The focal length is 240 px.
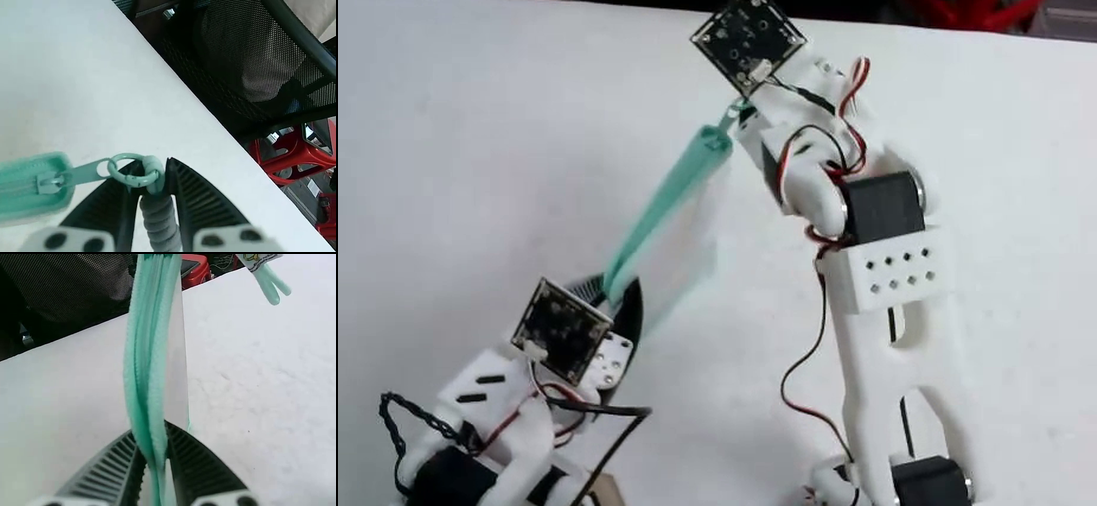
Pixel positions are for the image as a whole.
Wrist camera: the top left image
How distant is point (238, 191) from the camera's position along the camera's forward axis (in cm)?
44.9

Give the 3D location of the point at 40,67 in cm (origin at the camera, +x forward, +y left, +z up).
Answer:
(36.8, 20.5, 9.2)

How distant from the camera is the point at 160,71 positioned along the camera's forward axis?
1.621 ft

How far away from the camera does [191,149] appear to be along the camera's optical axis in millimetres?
440

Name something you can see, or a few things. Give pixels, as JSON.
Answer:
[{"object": "black mesh chair", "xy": [247, 68]}, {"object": "slider", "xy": [49, 184]}, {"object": "pull ring", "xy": [129, 168]}]

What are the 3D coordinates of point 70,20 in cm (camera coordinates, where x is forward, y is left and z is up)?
(43.8, 18.9, 19.5)

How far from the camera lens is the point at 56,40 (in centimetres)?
40.4

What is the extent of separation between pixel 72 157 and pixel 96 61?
0.612ft

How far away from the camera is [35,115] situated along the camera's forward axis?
332mm

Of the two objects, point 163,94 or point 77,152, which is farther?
point 163,94

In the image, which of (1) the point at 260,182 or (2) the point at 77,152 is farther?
(1) the point at 260,182

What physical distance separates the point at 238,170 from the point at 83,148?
29.6 centimetres

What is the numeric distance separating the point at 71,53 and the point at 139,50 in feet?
0.454

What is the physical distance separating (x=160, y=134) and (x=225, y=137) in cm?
15.6

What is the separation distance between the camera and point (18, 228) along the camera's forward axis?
0.268 metres

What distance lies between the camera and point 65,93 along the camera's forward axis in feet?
1.208

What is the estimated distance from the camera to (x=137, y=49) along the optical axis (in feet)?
1.606
